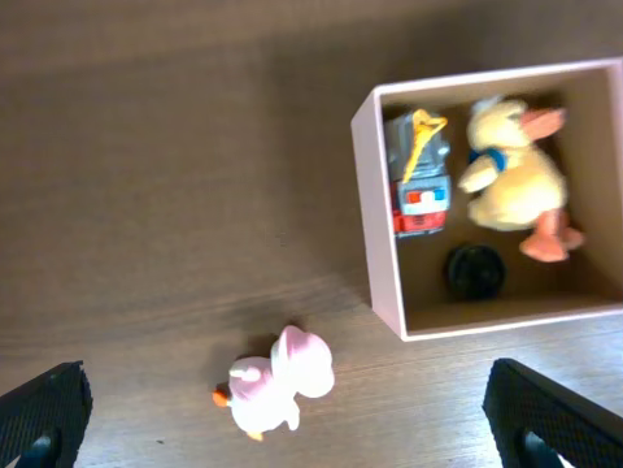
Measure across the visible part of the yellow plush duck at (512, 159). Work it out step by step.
Physical size ~ 13.2 cm
Endpoints: (504, 100), (527, 254)
Size in pixels = sqrt((527 - 504)**2 + (254 - 100)**2) = 156 px
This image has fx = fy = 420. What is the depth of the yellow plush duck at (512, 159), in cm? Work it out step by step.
Depth = focal length * physical size / size in pixels = 420 * 13.2 / 156 = 35.5 cm
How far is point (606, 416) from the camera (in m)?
0.066
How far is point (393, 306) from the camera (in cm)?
32.6
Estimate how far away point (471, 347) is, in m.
0.414
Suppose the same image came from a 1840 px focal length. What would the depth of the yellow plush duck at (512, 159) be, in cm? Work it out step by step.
Depth = focal length * physical size / size in pixels = 1840 * 13.2 / 156 = 155.7 cm
